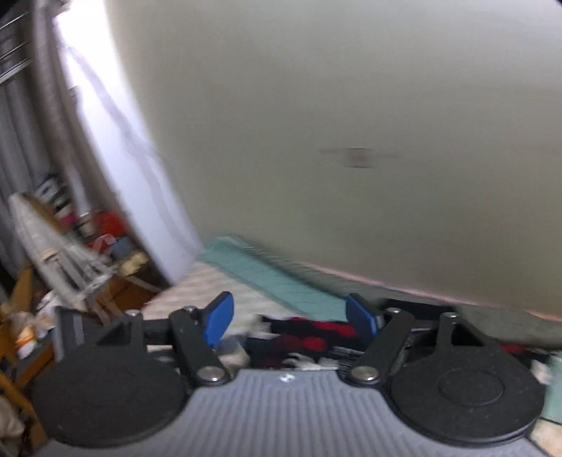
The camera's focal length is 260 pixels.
further back: pixel column 331, row 60 or pixel column 152, row 247 = pixel column 152, row 247
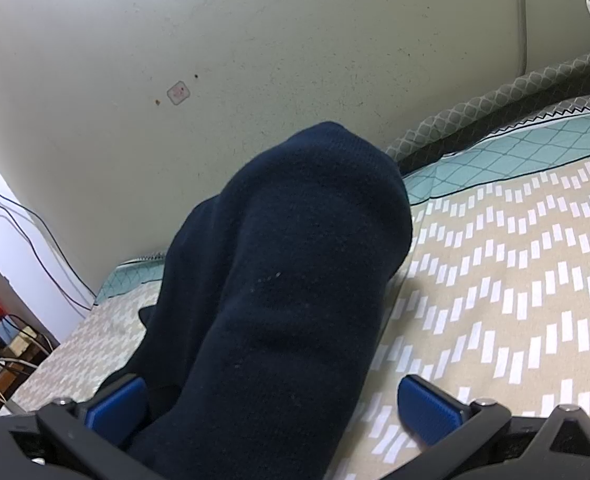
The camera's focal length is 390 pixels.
further back: pixel column 54, row 306 or pixel column 382, row 404 = pixel column 54, row 306
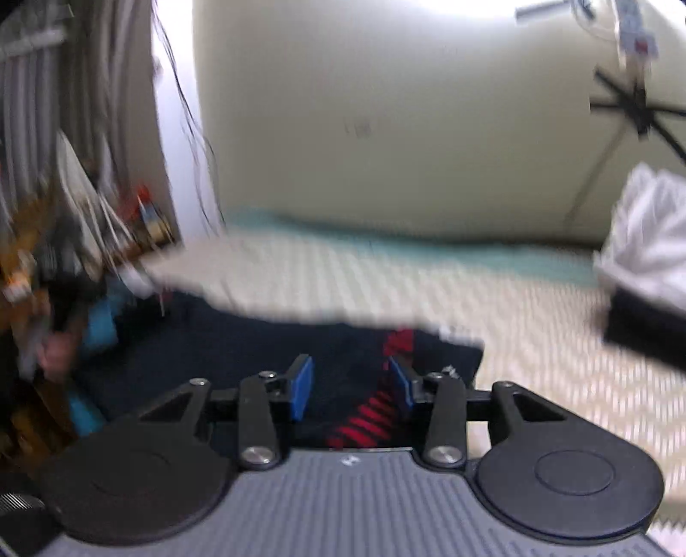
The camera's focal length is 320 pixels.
further back: pixel column 525, row 162 or pixel column 322, row 136 = pixel column 322, row 136
